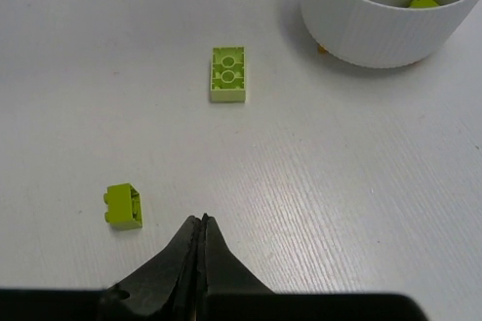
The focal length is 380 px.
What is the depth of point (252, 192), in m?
0.334
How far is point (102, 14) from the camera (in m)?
0.409
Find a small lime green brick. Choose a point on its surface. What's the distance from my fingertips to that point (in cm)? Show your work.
Where the fingertips would meet: at (201, 226), depth ≈ 14.9 cm
Small lime green brick: at (123, 216), depth ≈ 30.7 cm
Ahead = object depth - fingertip depth = 30.7 - 14.9 = 15.8 cm
Right of the fingertips ≈ -6.9 cm
Down from the fingertips ≈ 1.0 cm
Distance = √(ahead² + right² + down²) = √(15.8² + (-6.9)² + 1.0²) = 17.3 cm
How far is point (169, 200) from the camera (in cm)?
33.8
